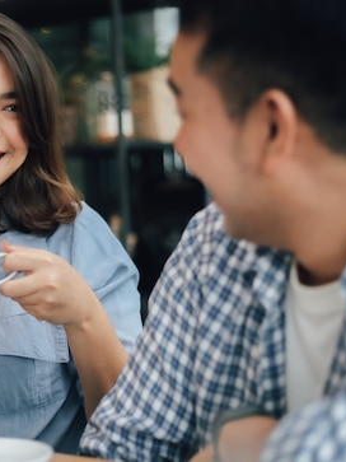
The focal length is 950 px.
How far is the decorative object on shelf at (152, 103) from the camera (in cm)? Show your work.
Endpoints: (153, 67), (163, 142)
Real size ≈ 24.4 cm
Size in pixels = √((163 − 153)² + (142 − 67)²) = 76 px
Depth = focal length × real size ÷ size in pixels = 950 × 24.4 ÷ 76 = 305.0 cm
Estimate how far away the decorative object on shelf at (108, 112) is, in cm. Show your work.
Endpoints: (104, 72), (112, 141)
Real size ≈ 23.2 cm
Size in pixels = √((112 − 104)² + (141 − 72)²) = 69 px
Depth = focal length × real size ÷ size in pixels = 950 × 23.2 ÷ 69 = 319.4 cm
